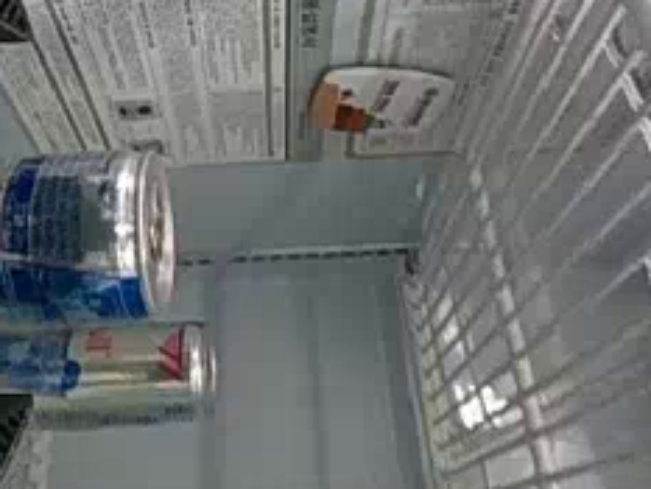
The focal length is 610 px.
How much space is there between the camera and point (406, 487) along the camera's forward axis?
0.45m

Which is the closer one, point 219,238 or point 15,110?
point 15,110

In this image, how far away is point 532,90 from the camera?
10.21 inches

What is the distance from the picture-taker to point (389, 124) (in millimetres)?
331

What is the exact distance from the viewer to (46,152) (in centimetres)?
33.0

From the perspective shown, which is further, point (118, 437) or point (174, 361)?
point (118, 437)

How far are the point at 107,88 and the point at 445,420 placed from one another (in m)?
0.30

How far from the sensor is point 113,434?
446 mm

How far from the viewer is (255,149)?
0.35 meters

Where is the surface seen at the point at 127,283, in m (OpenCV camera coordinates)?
(-0.055, 0.011, 0.162)

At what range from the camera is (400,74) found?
29.6 cm

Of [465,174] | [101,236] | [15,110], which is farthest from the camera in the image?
[465,174]

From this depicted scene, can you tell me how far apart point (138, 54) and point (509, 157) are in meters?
0.18

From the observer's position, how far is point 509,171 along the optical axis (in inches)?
11.85

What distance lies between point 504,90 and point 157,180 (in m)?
0.17

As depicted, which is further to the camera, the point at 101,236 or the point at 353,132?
the point at 353,132

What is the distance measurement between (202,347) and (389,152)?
0.15m

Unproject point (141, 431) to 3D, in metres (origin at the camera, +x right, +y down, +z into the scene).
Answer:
(-0.139, 0.141, 0.450)

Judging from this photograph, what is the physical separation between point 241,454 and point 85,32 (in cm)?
31.9

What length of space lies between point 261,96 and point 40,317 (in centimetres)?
17.9

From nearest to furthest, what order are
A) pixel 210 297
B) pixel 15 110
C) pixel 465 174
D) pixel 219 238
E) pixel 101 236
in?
pixel 101 236
pixel 15 110
pixel 465 174
pixel 219 238
pixel 210 297

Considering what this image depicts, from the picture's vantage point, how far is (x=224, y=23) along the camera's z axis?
261 mm

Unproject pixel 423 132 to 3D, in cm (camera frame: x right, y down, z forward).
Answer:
(5.3, -6.2, 34.3)
